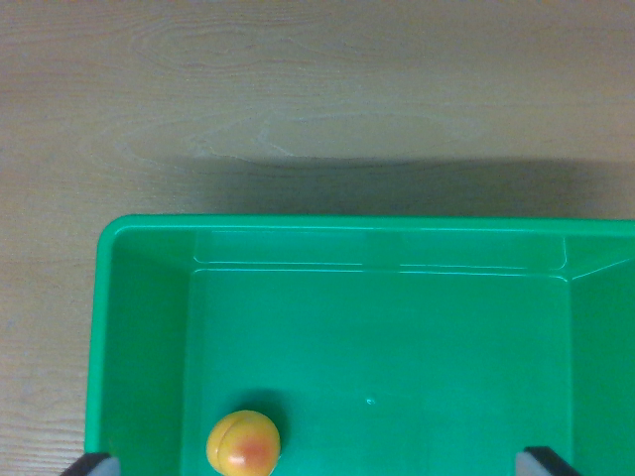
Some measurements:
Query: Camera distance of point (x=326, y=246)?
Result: 19.3 inches
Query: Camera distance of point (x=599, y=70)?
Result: 21.8 inches
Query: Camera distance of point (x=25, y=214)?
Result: 23.5 inches
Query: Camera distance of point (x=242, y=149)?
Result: 22.8 inches
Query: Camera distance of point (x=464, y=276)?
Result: 21.5 inches
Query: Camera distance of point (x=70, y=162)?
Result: 23.4 inches
